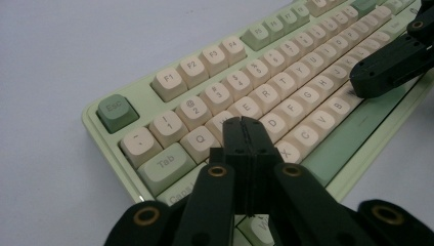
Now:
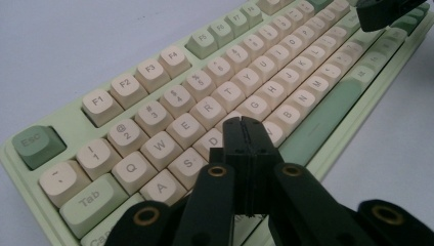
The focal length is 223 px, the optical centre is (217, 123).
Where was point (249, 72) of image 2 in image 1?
[301, 65]
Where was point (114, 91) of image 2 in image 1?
[182, 71]
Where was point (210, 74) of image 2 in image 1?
[266, 64]
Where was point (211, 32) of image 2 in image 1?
[266, 27]
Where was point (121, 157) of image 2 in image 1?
[188, 129]
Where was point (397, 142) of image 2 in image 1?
out of view
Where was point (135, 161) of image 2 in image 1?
[204, 133]
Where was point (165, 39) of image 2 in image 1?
[212, 32]
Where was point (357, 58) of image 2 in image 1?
hidden
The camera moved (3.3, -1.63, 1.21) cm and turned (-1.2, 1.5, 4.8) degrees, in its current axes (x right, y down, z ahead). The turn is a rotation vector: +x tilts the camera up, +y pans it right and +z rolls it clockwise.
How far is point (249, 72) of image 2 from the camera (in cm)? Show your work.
In image 1: (301, 65)
Lens distortion: small
Without the rotation = (301, 65) rotated by (1.2, -1.5, -4.8) degrees = (290, 54)
Disparity in x = 290 - 249 = 41 px
Pixels from centre = 290 - 217 = 73 px
Depth = (focal length * move right - pixels from centre * move ahead) / disparity = (223 * 3.3 - 73 * 1.21) / 41 = (735.9 - 88.33) / 41 = 647.57 / 41 = 15.8 cm
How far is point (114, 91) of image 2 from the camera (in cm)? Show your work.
In image 1: (182, 71)
Lens distortion: small
Without the rotation = (182, 71) rotated by (1.2, -1.5, -4.8) degrees = (171, 69)
Disparity in x = 171 - 114 = 57 px
Pixels from centre = 171 - 217 = -46 px
Depth = (focal length * move right - pixels from centre * move ahead) / disparity = (223 * 3.3 - (-46) * 1.21) / 57 = (735.9 - (-55.66)) / 57 = 791.56 / 57 = 13.9 cm
